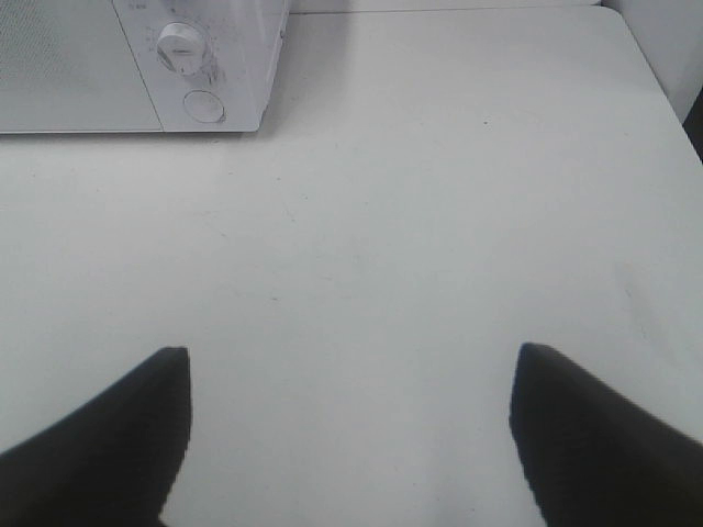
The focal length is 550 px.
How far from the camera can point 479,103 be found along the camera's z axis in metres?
0.562

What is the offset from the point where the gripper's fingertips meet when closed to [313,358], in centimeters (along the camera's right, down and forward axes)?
(-2.7, 5.1, 26.6)

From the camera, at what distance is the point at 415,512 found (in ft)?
1.055

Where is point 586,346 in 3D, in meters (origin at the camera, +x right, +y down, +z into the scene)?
(0.163, 0.073, 0.384)

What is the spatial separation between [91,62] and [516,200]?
0.382 metres

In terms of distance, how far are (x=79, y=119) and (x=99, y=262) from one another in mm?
158

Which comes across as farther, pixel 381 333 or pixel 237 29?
pixel 237 29

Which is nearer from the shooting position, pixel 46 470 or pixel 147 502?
pixel 46 470

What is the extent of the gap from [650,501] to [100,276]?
440 mm

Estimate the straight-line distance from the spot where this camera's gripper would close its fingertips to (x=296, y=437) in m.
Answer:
0.252

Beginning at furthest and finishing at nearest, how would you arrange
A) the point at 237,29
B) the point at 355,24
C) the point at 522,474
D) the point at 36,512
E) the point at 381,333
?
the point at 355,24
the point at 237,29
the point at 381,333
the point at 522,474
the point at 36,512

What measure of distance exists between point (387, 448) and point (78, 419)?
286 millimetres

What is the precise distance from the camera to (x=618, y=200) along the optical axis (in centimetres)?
47.0

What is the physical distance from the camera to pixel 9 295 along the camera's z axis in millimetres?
433

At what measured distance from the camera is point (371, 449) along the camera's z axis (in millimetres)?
345

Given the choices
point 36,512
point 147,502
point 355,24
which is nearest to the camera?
point 36,512

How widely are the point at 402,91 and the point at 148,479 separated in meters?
0.532

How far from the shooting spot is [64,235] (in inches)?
18.56

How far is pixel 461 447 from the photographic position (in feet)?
1.128

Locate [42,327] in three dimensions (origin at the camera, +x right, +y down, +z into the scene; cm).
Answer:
(-23.1, 6.4, 41.3)

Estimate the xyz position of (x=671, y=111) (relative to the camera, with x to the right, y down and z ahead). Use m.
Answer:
(0.313, -0.128, 0.543)

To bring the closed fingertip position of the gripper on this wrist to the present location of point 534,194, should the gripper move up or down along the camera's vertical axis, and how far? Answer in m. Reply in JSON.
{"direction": "up", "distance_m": 0.072}

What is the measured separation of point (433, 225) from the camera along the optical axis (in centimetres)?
46.0

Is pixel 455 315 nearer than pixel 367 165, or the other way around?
pixel 455 315

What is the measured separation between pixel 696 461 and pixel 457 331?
324 millimetres

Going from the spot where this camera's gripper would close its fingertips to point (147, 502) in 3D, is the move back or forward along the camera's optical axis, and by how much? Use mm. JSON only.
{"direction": "back", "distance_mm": 24}

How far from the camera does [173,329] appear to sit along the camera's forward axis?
40.7cm
